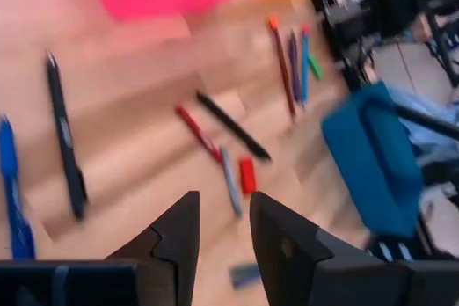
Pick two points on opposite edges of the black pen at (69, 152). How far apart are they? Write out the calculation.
Real size ≈ 14.4 cm
Edges: (50, 51), (82, 217)
Size in the image = √((82 - 50)² + (217 - 51)²) = 169 px
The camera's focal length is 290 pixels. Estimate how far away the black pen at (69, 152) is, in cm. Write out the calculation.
Depth = focal length × real size / size in the image = 290 × 14.4 / 169 = 24.7 cm
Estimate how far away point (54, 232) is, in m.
0.221
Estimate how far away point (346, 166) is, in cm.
50.3
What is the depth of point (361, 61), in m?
0.594
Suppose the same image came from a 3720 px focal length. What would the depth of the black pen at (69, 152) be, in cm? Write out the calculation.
Depth = focal length × real size / size in the image = 3720 × 14.4 / 169 = 317.0 cm
